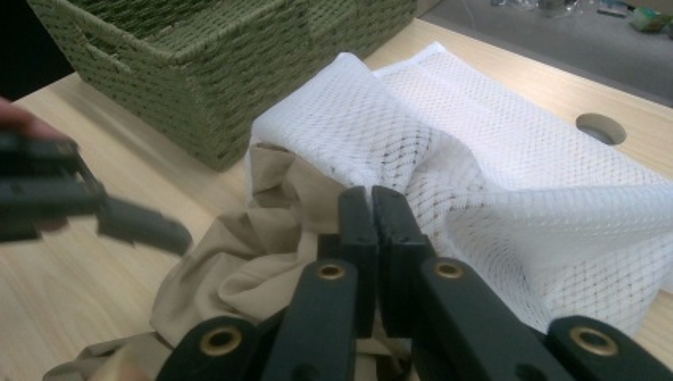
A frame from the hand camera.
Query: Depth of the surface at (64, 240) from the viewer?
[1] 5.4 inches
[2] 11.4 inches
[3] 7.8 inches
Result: 2
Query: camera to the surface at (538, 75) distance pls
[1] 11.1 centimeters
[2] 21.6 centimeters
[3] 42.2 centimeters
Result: 3
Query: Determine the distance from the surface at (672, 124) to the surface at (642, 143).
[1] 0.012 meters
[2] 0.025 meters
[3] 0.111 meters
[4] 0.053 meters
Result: 4
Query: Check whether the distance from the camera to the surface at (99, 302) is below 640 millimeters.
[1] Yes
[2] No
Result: 1
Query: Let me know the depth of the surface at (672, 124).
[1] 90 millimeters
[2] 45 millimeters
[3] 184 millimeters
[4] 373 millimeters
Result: 4
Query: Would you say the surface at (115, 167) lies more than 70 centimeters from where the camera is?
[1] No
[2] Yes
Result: 1
